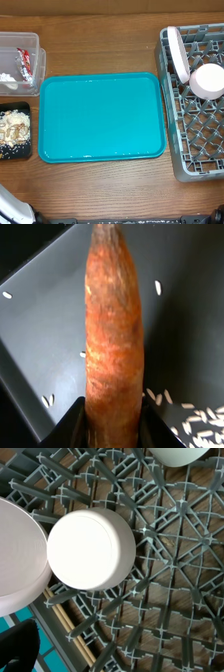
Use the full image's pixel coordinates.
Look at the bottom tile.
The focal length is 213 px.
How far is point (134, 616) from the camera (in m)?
0.338
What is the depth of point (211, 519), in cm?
30.8
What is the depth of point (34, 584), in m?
0.269
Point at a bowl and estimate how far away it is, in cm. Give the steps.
Position in the image: (91, 549)
Endpoints: (48, 549), (135, 549)
Size in the image = 135 - 48 = 87 px
Actual size ≈ 11.2 cm
Distance from the camera = focal length × actual size / size in the image = 213 × 11.2 / 87 = 27.4 cm
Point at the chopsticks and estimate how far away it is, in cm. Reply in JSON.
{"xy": [62, 620], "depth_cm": 34.3}
